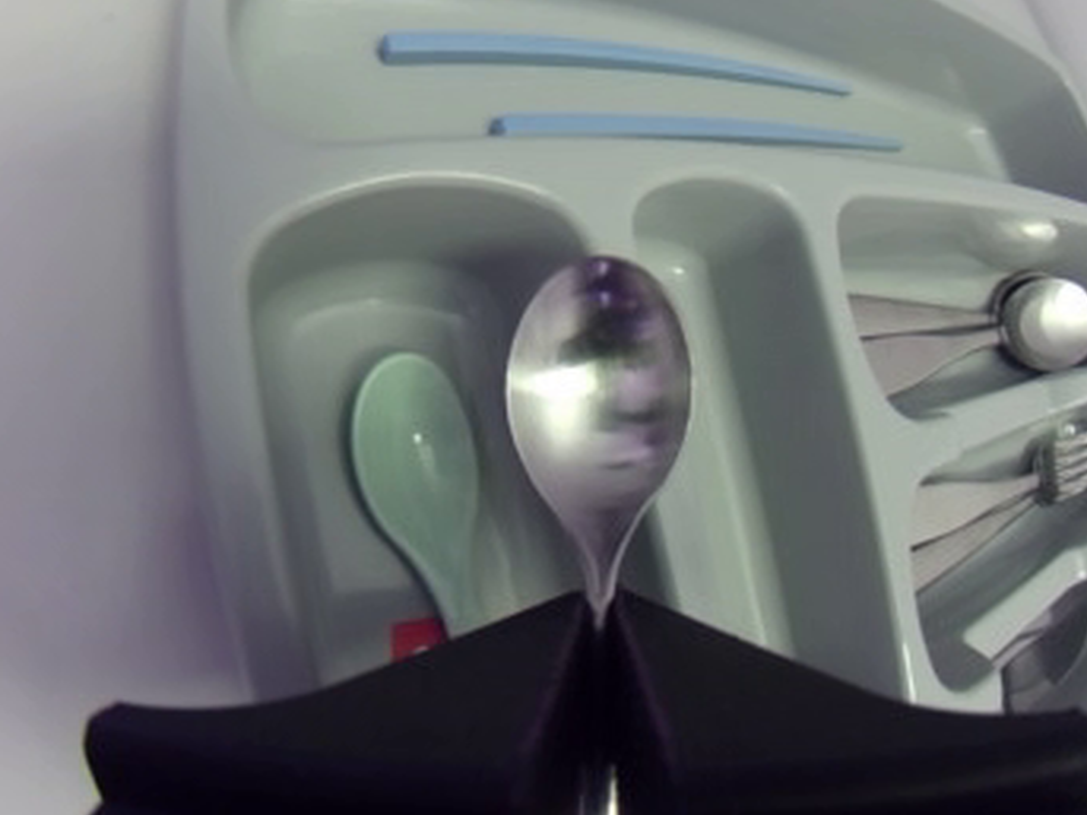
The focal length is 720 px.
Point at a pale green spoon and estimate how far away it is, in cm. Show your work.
Position in the image: (419, 470)
Opposite edges: (413, 353), (413, 569)
Size in pixels = 569 - 353 = 216 px
Actual size: about 4.0 cm
Depth = focal length * actual size / size in pixels = 720 * 4.0 / 216 = 13.3 cm
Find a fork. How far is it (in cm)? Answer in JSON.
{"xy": [1079, 461], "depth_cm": 26.3}
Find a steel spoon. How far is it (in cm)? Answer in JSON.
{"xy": [600, 394], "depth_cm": 10.2}
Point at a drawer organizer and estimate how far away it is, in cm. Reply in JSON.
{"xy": [229, 201], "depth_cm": 9.6}
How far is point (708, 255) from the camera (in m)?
0.159
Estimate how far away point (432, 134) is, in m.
0.152
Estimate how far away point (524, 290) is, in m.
0.135
